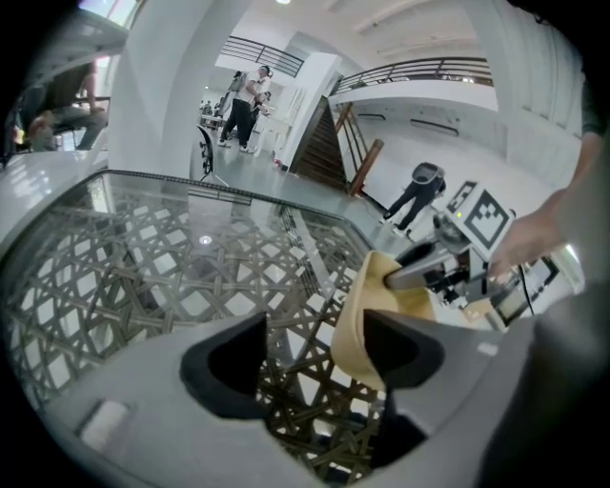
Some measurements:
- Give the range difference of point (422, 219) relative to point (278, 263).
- About 226.5 centimetres further away.
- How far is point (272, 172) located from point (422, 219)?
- Approximately 285.0 centimetres.
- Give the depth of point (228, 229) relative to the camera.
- 18.6 centimetres from the camera.
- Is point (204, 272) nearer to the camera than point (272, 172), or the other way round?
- Pretty sure it's point (204, 272).
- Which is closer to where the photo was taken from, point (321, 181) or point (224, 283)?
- point (224, 283)
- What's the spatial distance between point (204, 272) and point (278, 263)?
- ~8.8 centimetres
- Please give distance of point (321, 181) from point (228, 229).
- roughly 271.1 centimetres
